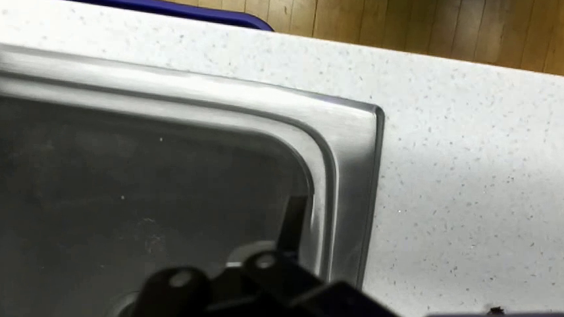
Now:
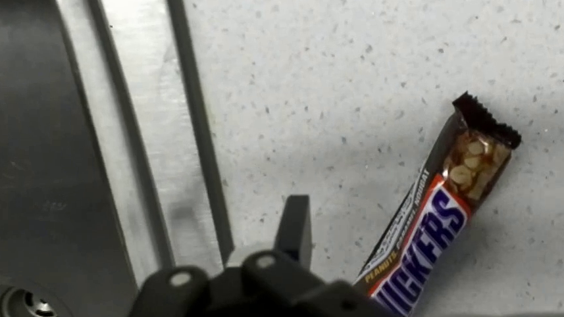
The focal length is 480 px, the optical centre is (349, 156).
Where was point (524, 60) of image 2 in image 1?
[532, 295]
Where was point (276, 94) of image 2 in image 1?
[402, 276]
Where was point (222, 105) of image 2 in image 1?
[373, 274]
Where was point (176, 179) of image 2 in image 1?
hidden
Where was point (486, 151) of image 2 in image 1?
out of view
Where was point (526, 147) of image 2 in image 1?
out of view
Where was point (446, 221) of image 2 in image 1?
out of view
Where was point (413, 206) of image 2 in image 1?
out of view
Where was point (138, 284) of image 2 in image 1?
out of view
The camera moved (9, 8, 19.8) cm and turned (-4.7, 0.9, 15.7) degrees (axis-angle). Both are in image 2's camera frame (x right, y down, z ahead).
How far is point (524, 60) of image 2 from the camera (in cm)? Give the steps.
Match in image 1: (532, 295)
Lens distortion: small
Without the rotation = (532, 295) rotated by (4.7, -0.9, -15.7) degrees = (545, 201)
Parallax in y = 201 - 60 = 141 px
Pixels from centre = 201 - 156 = 45 px
Depth = (focal length · move down - pixels from centre · move ahead) / parallax = (480 · 8 - 45 · 19.8) / 141 = (3840 - 891) / 141 = 2949 / 141 = 20.9 cm
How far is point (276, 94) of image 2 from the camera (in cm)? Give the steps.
Match in image 1: (402, 276)
Lens distortion: small
Without the rotation = (402, 276) rotated by (4.7, -0.9, -15.7) degrees = (418, 218)
Parallax in x = 418 - 276 = 142 px
Pixels from centre = 418 - 349 = 69 px
Depth = (focal length · move right - pixels from centre · move ahead) / parallax = (480 · 9 - 69 · 19.8) / 142 = (4320 - 1366.2) / 142 = 2953.8 / 142 = 20.8 cm
